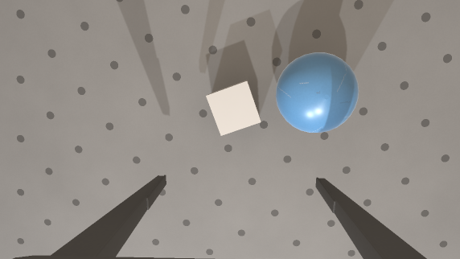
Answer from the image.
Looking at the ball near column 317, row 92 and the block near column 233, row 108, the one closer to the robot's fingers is the block.
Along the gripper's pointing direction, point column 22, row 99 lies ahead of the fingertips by 4 cm.
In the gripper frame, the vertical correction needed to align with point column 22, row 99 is 4 cm up.
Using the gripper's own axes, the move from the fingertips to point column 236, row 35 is 0 cm to the left, 8 cm up and 3 cm forward.
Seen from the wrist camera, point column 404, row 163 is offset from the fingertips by 11 cm to the right.
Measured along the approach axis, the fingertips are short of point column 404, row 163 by 3 cm.
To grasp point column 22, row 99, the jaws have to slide left.
